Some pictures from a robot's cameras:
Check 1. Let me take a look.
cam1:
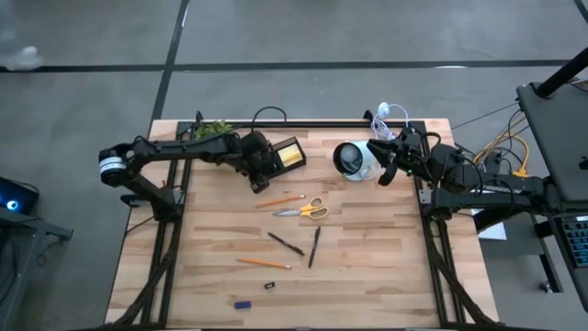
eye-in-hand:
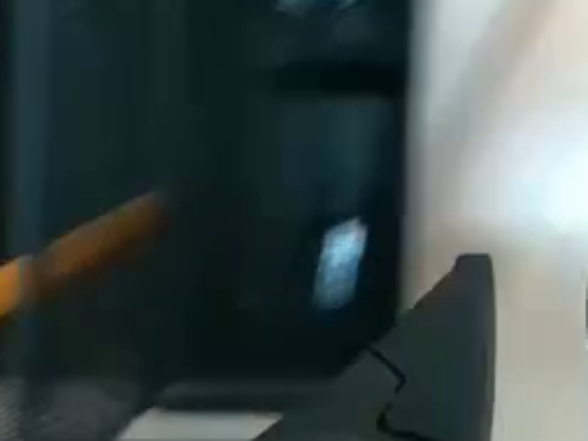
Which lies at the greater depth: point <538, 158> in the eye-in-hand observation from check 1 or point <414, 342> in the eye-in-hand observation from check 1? Point <538, 158> in the eye-in-hand observation from check 1
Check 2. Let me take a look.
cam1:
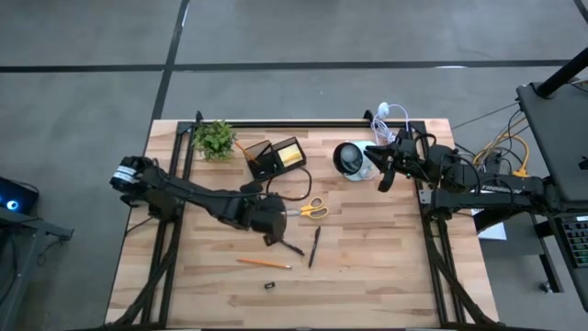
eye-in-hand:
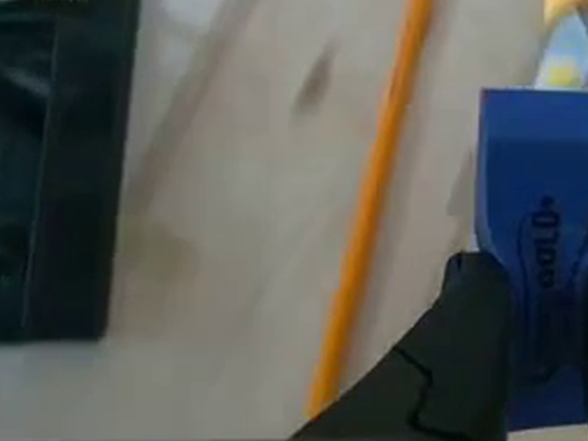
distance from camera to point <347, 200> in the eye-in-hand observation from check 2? 252mm
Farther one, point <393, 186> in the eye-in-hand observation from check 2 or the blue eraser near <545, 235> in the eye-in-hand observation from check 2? Point <393, 186> in the eye-in-hand observation from check 2
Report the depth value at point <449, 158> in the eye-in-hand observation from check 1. 188mm
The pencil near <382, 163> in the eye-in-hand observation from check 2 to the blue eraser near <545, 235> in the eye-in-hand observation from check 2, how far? 157mm
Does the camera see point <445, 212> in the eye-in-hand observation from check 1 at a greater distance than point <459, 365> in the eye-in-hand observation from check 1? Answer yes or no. Yes
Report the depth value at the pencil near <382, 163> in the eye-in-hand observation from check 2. 246mm
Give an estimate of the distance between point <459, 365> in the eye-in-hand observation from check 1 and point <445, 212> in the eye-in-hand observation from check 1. 121mm
